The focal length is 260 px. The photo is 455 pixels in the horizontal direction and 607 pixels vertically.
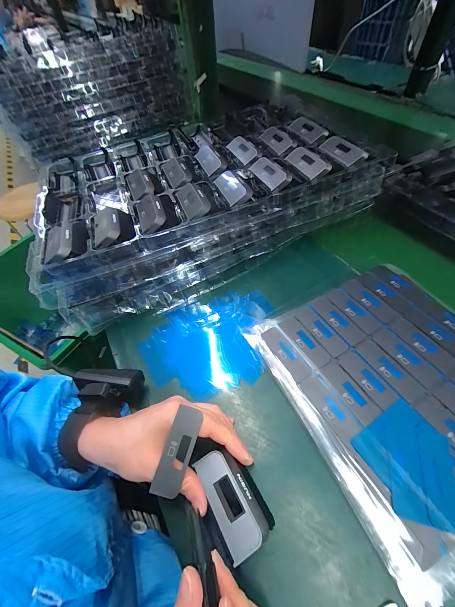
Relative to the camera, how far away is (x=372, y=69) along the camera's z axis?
1.11m

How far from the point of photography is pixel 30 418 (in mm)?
238

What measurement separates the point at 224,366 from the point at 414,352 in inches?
8.42

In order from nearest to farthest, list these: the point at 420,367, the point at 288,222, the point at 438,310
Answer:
the point at 420,367, the point at 438,310, the point at 288,222

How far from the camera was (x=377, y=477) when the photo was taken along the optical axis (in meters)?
0.22

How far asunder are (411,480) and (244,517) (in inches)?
5.64

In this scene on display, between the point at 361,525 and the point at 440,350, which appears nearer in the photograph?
the point at 361,525

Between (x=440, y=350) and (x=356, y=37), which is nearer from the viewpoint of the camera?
(x=440, y=350)

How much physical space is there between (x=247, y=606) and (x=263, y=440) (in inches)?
4.82

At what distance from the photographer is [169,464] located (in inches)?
8.57

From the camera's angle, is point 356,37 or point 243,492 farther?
point 356,37

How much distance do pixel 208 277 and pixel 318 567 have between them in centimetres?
32.2

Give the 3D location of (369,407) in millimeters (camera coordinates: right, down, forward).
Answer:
(141, 103, 258)

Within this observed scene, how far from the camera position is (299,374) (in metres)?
0.29

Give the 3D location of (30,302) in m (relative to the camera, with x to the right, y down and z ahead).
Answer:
(-0.662, -0.004, 0.872)

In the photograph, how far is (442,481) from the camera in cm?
21.7

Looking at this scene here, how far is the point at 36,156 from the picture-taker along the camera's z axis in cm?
74.4

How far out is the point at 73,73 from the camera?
2.224 feet

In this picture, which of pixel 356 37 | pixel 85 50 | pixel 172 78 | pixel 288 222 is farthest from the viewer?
pixel 356 37

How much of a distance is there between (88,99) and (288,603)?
1.01 meters

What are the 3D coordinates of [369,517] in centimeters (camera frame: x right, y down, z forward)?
(11.7, 17.6, 21.3)

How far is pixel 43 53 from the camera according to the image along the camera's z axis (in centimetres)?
64.0
